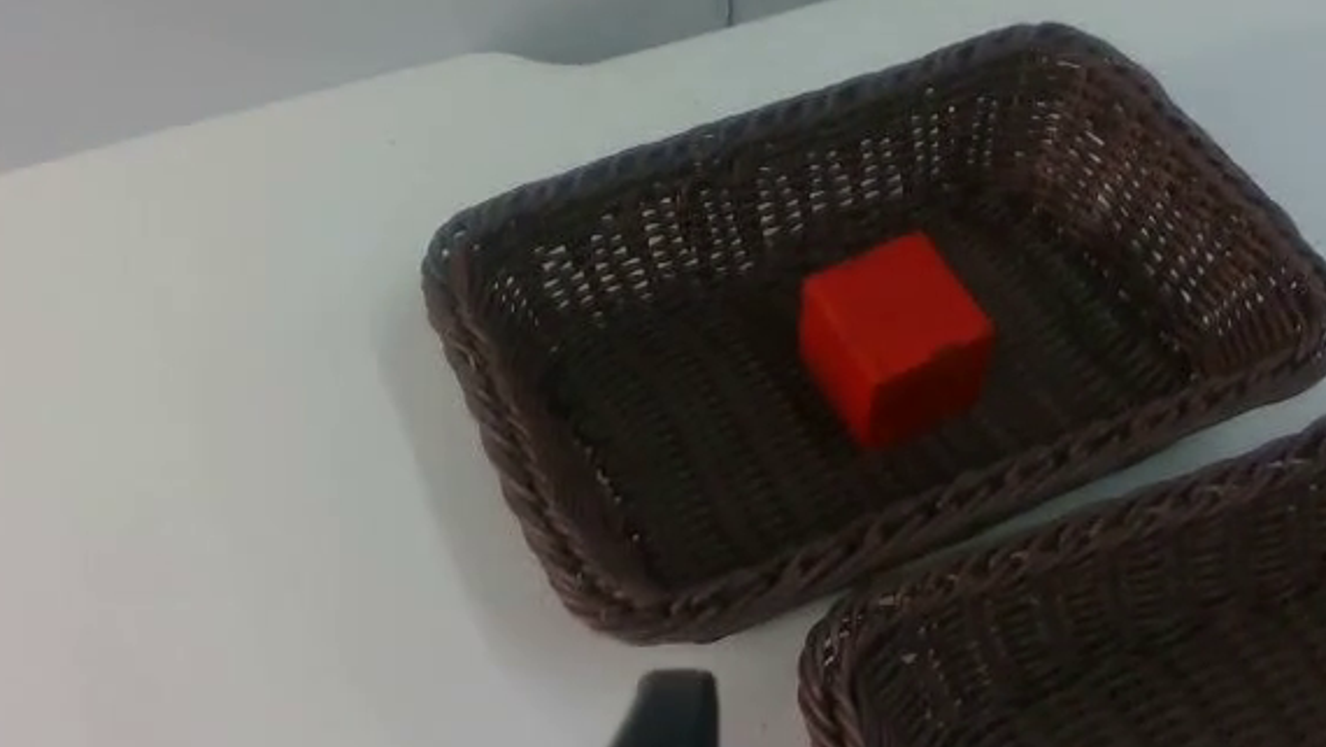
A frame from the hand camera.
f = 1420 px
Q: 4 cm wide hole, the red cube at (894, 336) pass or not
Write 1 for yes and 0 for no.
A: 0
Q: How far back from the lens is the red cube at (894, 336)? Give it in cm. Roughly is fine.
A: 49 cm
